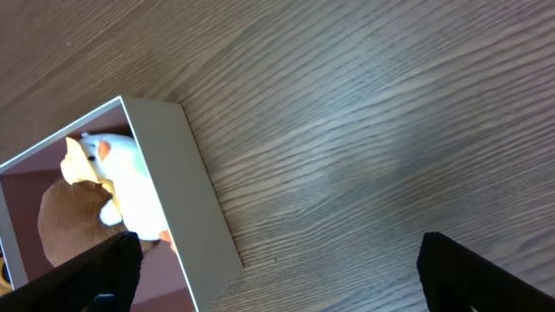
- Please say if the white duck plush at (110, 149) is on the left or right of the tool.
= left
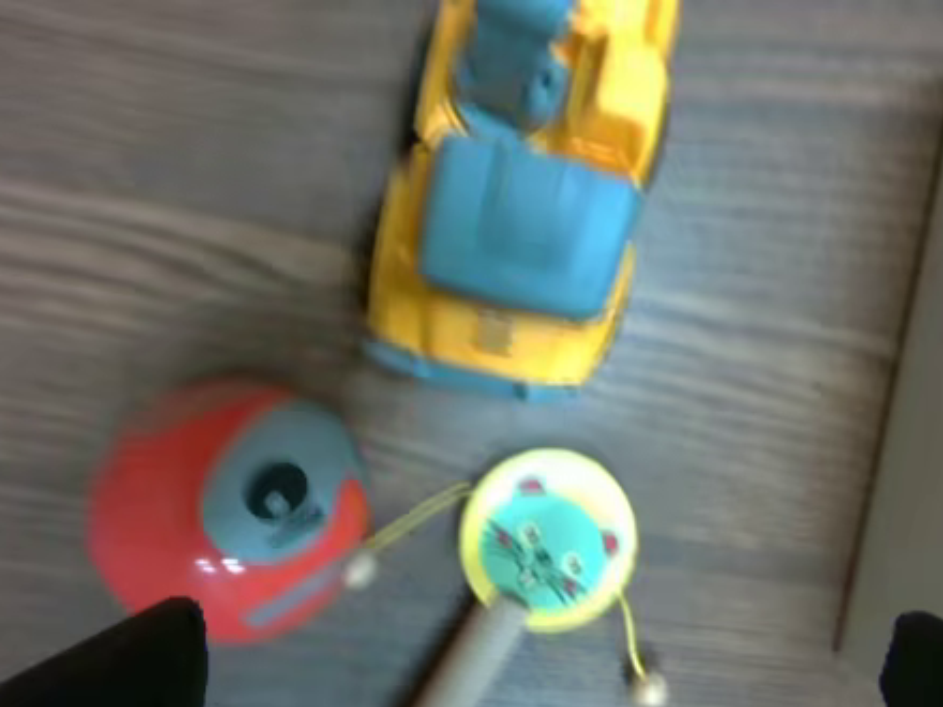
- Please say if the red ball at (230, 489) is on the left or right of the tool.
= left
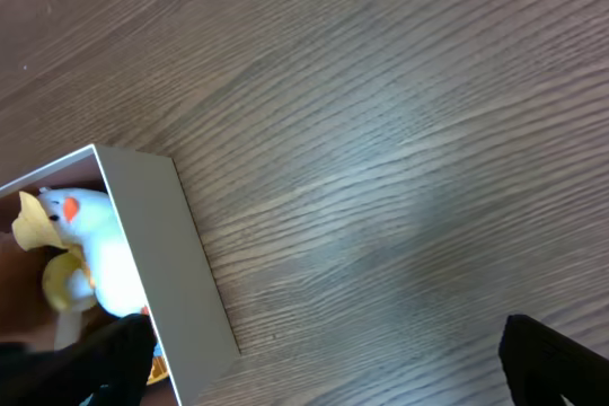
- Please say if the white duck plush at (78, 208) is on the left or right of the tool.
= left
